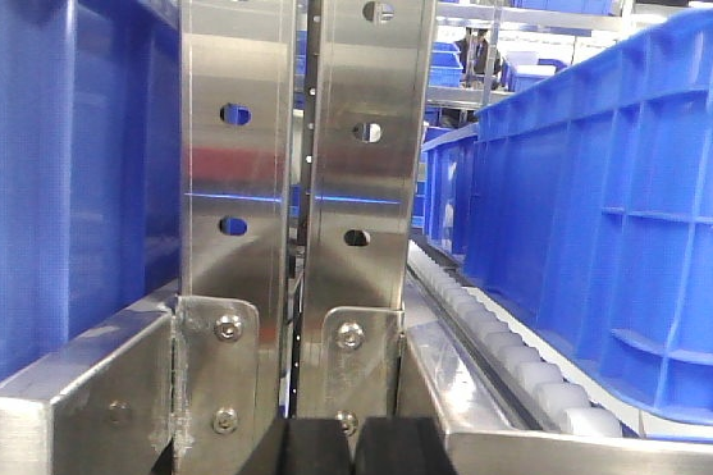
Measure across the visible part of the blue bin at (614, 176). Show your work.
Real span ~ 16.1 cm
Opposite edges: (614, 48), (614, 392)
Span in the image = 392 - 48 = 344 px
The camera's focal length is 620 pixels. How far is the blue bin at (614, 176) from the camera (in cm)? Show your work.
Depth = focal length * real span / span in the image = 620 * 16.1 / 344 = 29.0 cm
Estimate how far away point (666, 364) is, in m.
0.247
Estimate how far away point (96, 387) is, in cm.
18.9
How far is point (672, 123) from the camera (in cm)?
24.6
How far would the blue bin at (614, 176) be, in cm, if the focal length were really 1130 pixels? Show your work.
Depth = focal length * real span / span in the image = 1130 * 16.1 / 344 = 52.9 cm
